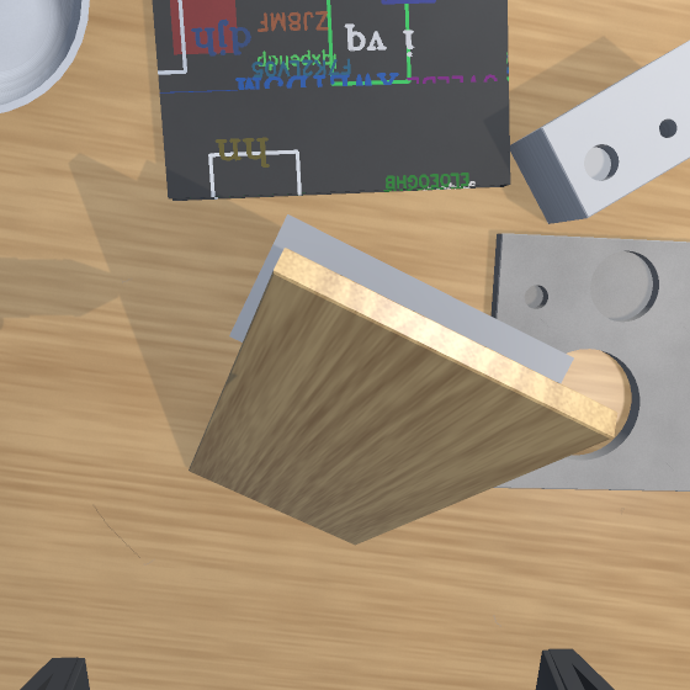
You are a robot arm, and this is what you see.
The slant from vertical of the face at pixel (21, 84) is 45 degrees.
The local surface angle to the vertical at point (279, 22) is 90 degrees.
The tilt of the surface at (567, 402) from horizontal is 34 degrees.
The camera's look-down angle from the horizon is 82 degrees.
